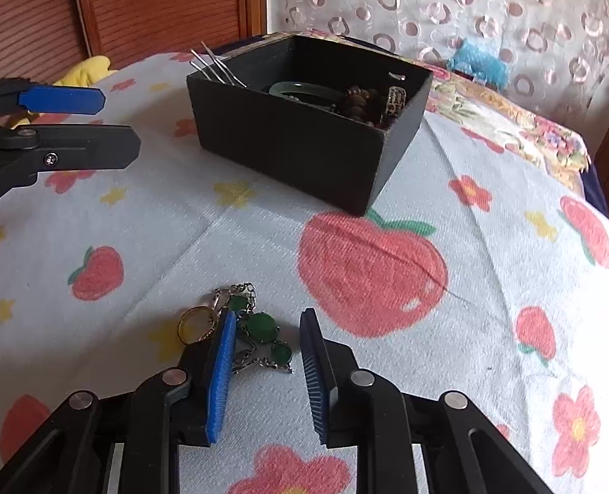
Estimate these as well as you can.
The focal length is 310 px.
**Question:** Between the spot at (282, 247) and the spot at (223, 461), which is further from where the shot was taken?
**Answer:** spot at (282, 247)

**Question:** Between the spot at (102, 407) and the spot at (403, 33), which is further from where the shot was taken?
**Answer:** spot at (403, 33)

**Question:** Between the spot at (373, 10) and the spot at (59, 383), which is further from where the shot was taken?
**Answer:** spot at (373, 10)

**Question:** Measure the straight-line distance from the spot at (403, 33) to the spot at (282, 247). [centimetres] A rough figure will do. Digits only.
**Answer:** 203

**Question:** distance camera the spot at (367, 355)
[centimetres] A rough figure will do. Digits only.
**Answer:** 12

